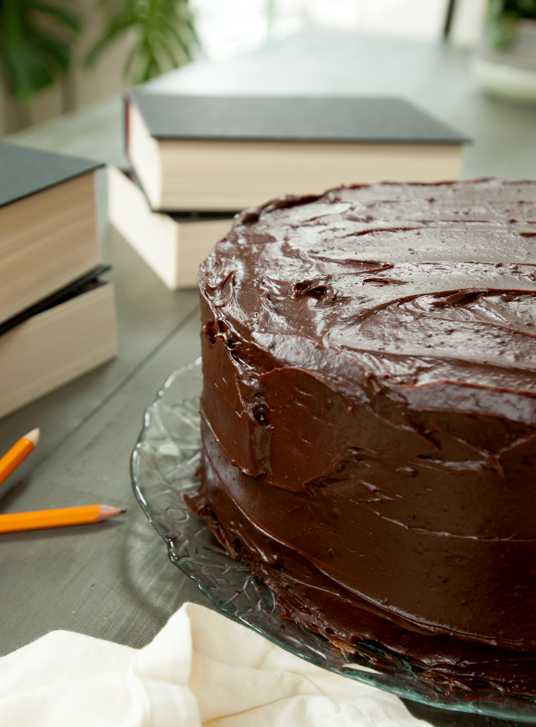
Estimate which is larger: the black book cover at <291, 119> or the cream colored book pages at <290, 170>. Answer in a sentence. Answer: That would be the black book cover.
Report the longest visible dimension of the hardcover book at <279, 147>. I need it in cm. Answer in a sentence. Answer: It measures roughly 25.0 cm.
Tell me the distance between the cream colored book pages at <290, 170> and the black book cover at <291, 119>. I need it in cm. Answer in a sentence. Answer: I get 5.5 cm.
